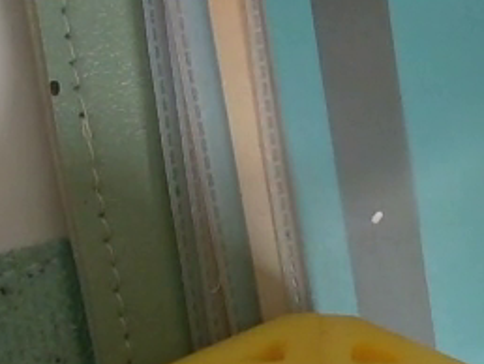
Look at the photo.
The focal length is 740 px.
Looking through the camera, the soft grey-green folding card holder at 96,171 is about 86 millimetres away.
The grey-striped teal card at 481,134 is at a depth of 109 millimetres.
The direct distance between the soft grey-green folding card holder at 96,171 and the grey-striped teal card at 481,134 works out to 57 millimetres.
